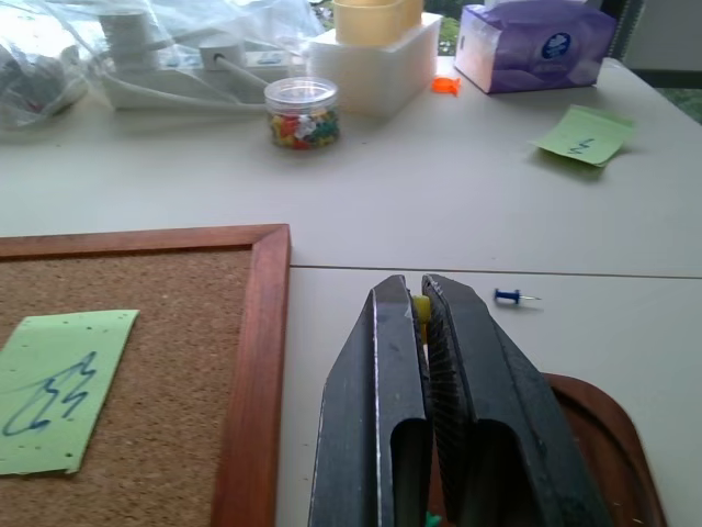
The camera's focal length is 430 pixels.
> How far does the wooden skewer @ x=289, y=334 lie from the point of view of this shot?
not in the image
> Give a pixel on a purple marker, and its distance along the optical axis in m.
not visible
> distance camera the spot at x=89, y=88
0.443 m
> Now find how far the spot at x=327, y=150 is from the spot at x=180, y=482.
0.267 m
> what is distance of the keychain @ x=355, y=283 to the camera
not in frame
